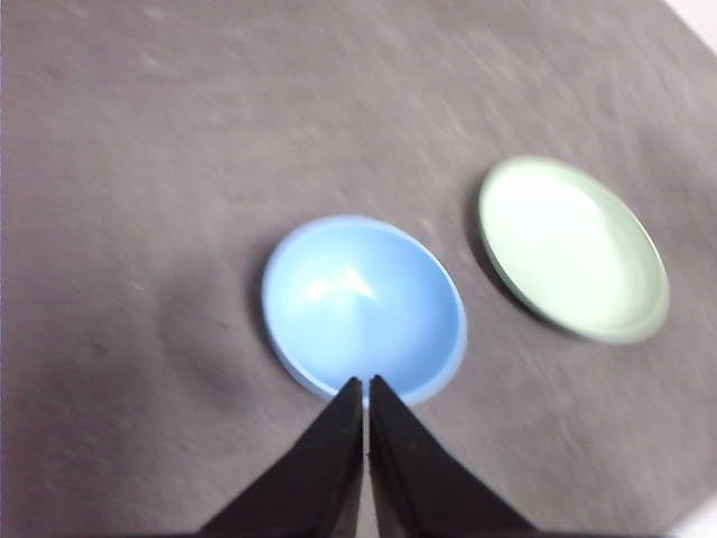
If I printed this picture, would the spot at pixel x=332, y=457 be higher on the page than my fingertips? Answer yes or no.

No

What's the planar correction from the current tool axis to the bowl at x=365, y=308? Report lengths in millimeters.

Left by 2 millimeters, down by 89 millimeters

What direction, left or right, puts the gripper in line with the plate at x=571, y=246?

Right

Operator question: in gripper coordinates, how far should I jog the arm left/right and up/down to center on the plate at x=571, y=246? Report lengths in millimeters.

Right by 202 millimeters, down by 84 millimeters

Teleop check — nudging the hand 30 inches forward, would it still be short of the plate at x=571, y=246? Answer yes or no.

No

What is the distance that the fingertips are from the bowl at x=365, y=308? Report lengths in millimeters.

257 millimeters

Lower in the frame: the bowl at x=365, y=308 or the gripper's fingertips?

The gripper's fingertips

